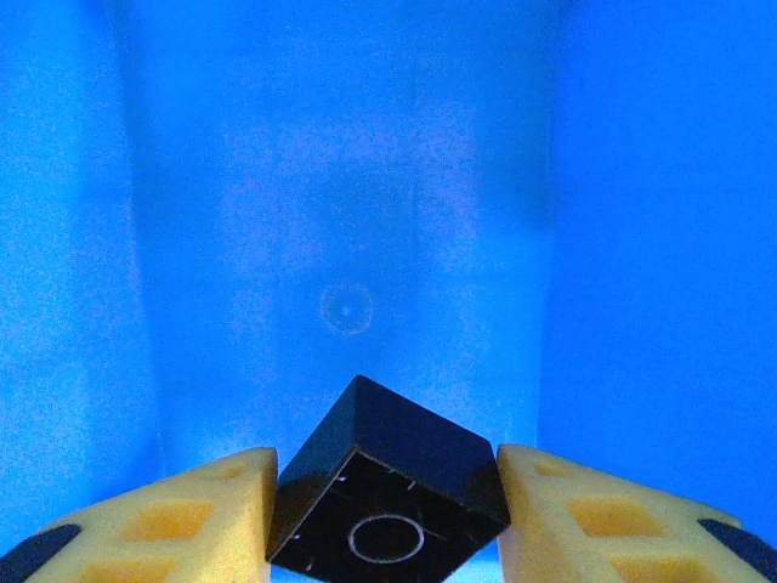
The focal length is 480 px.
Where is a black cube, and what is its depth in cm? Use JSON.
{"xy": [390, 497], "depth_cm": 7.7}
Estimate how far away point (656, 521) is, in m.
0.063
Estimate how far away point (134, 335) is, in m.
0.142
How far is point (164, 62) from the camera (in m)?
0.133
